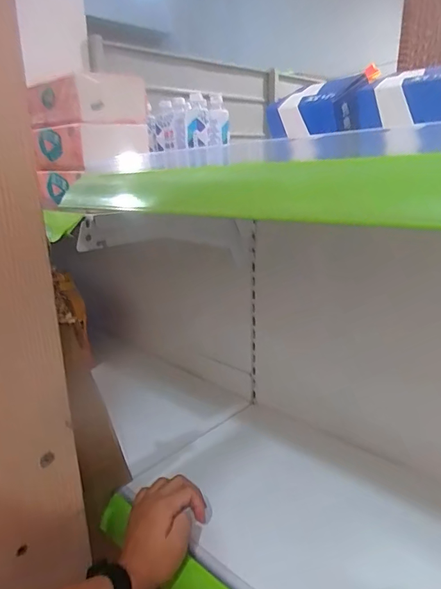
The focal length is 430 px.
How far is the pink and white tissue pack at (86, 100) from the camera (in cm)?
46.0
